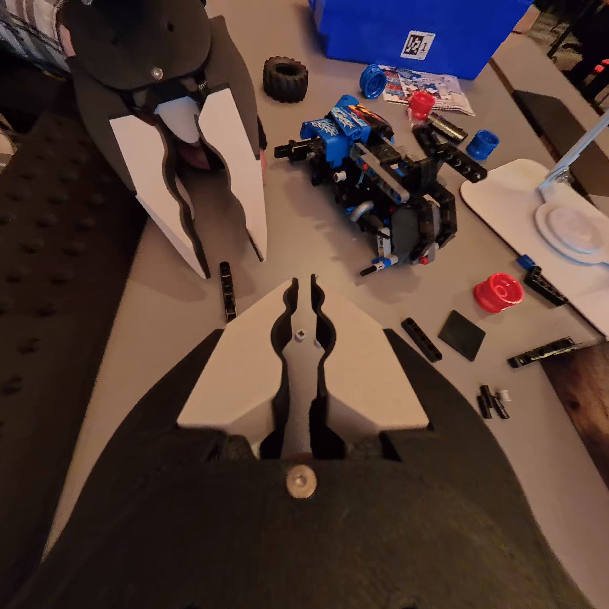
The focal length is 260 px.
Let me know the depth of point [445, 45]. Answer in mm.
384

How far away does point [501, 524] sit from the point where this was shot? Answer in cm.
4.7

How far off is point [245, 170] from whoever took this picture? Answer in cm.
16.1

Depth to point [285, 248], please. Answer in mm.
224

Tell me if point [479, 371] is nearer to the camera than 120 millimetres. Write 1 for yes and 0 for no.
0

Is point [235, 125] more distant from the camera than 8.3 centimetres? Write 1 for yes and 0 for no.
1

